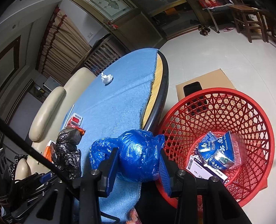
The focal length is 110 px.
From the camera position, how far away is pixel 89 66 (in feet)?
7.54

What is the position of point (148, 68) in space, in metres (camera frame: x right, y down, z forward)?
(0.032, -0.134, 0.332)

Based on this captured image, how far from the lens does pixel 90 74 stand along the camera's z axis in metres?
1.08

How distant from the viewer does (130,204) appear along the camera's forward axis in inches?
6.04

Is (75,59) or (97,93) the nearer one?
(97,93)

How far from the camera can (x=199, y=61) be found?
1.14 meters

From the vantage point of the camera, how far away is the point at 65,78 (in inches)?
137.94

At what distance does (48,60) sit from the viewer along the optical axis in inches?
111.27

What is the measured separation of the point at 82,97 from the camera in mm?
773

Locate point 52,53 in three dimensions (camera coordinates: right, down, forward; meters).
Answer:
(-2.747, -1.986, 2.575)

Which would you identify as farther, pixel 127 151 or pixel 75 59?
pixel 75 59

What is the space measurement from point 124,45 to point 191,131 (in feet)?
6.10

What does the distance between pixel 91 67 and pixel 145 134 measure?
265.8 centimetres

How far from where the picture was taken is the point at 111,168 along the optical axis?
3.28 inches

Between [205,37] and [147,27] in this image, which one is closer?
[205,37]

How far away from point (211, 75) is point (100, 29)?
277.6cm
